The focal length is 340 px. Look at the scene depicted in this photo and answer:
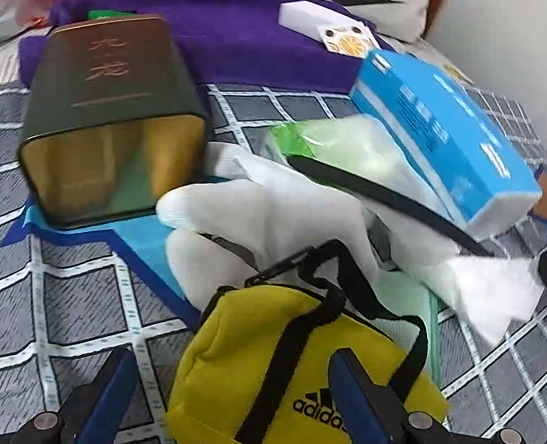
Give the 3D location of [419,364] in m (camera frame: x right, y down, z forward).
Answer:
(0.060, 0.054, 0.118)

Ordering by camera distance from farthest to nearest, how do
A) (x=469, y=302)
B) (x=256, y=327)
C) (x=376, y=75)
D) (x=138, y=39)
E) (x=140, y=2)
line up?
(x=140, y=2) > (x=376, y=75) > (x=138, y=39) > (x=469, y=302) > (x=256, y=327)

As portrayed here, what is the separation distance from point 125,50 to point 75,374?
15.2 centimetres

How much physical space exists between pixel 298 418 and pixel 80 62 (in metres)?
0.180

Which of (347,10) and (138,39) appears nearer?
(138,39)

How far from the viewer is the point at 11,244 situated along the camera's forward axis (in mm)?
129

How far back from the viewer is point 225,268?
0.436 feet

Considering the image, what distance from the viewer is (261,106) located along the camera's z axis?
237 mm

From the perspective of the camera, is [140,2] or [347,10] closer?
[140,2]

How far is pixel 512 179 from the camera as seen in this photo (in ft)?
0.590

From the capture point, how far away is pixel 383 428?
68 mm

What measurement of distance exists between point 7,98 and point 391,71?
283 mm

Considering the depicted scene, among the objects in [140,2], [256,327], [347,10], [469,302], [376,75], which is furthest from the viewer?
[347,10]

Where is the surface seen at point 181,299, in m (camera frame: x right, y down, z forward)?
(-0.040, 0.033, 0.139)

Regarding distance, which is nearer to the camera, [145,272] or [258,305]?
[258,305]

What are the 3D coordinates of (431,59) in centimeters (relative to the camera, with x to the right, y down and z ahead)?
(27.3, -28.1, 48.2)

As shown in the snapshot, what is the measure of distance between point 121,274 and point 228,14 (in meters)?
0.345

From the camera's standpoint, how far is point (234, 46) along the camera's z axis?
8.77 inches

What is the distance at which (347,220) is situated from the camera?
0.133m

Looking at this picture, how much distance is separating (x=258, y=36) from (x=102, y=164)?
268mm

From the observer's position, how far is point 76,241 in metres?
0.144

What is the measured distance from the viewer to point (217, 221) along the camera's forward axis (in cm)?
13.1

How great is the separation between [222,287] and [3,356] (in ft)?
0.327
